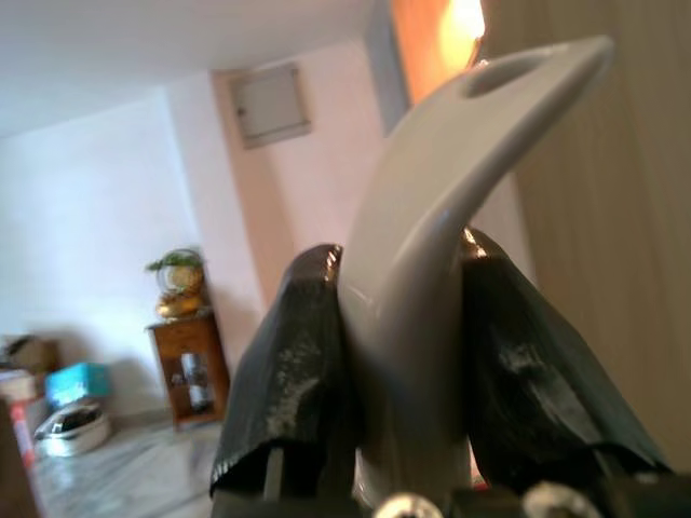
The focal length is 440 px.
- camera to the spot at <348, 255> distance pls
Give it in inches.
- Approximately 2.6 inches
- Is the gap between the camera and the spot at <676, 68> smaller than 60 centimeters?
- Nope
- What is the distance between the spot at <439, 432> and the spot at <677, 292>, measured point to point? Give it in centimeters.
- Approximately 94.1 centimeters
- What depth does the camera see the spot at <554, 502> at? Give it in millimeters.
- Approximately 66 millimeters
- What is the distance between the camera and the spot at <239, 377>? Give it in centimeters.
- Approximately 6.2 centimeters
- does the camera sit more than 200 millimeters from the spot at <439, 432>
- Nope
